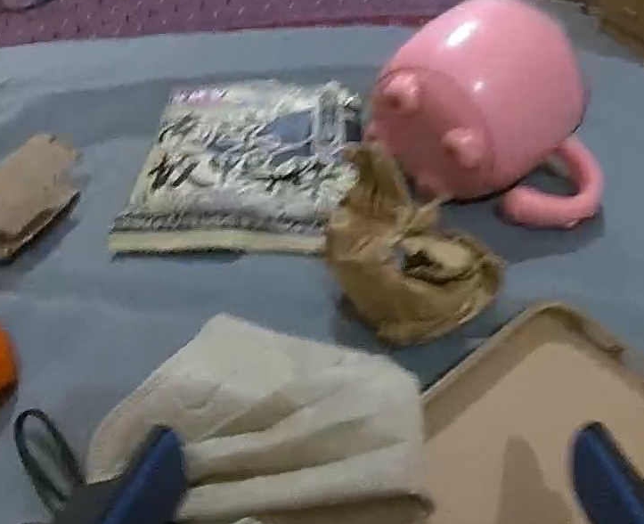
> Range to the surface at (192, 172)? Report lengths in millimeters. Roughly is fine. Write numbers in words.
Two hundred ten millimetres
> What depth does the camera see the surface at (507, 138) at? Report lengths in millimeters. Roughly is fine. Write numbers in words.
One hundred ninety millimetres
> Measure the surface at (302, 515) to the surface at (431, 315), straight line. Report lengths in millimeters. Roughly is fine. Write numbers in words.
Seventy millimetres
> Depth of the surface at (192, 50) from the viewer? Report lengths in millimeters. Roughly is fine. Write numbers in words.
Three hundred thirty-five millimetres
> Guess how far the surface at (302, 515) is from the lens. Report lengths in millimeters. Roughly is fine. Write numbers in words.
One hundred millimetres
> The surface at (311, 222) — depth? Report lengths in millimeters. Roughly is fine. Write numbers in words.
One hundred ninety-eight millimetres
> How far would I have to move to get from the surface at (507, 138) to the surface at (311, 222) in a straight line? Report lengths in millimeters. Roughly is fine. Write numbers in words.
Seventy-eight millimetres
> i need the depth for the surface at (431, 315)
Report lengths in millimeters. Roughly is fine. Write numbers in words.
One hundred forty-nine millimetres
